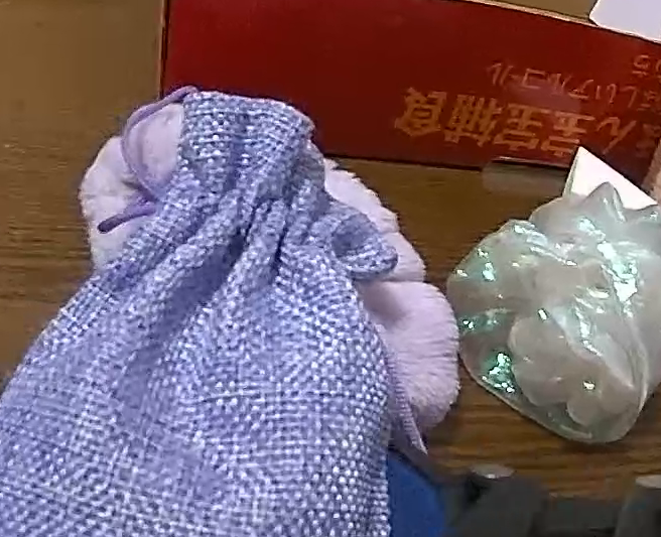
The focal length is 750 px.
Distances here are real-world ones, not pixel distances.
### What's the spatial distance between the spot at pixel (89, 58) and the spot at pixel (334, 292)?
9.1 in

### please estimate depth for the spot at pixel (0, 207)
8.7 in

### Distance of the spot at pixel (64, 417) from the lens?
4.4 in

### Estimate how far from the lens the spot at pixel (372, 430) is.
4.9 in

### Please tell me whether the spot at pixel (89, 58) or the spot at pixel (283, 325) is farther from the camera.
the spot at pixel (89, 58)

